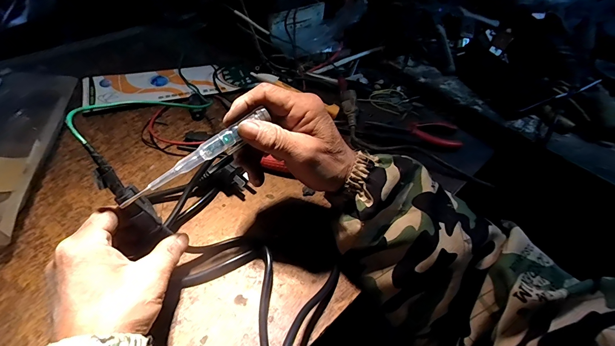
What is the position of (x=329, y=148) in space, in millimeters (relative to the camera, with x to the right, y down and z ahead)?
(19, -22, 276)

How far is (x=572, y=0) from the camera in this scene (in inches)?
24.59

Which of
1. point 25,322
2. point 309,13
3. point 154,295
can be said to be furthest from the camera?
point 309,13

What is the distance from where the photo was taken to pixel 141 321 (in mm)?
226

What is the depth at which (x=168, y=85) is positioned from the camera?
1.637 ft

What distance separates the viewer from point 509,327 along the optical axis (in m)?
0.289

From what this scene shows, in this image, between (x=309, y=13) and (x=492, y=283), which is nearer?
(x=492, y=283)

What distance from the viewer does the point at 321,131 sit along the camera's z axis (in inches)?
10.81

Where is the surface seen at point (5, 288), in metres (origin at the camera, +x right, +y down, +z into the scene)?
(-0.279, 0.107, 0.291)

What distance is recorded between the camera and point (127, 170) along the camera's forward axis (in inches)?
15.21

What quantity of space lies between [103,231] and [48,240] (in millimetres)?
134

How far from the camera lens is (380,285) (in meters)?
0.312

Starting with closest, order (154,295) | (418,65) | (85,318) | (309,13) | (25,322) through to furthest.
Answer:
(85,318), (154,295), (25,322), (418,65), (309,13)

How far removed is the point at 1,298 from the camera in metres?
0.285

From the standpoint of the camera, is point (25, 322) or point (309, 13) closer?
point (25, 322)

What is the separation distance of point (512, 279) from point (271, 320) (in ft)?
0.748

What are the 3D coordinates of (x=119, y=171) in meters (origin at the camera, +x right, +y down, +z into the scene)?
(-0.228, -0.002, 0.383)

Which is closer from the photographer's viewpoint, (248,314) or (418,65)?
(248,314)

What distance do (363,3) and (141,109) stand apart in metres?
0.523

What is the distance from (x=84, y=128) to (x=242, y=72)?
0.819 ft

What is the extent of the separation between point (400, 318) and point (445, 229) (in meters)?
0.108

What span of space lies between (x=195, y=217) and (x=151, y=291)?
12.9cm

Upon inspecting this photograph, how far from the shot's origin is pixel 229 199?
1.248ft
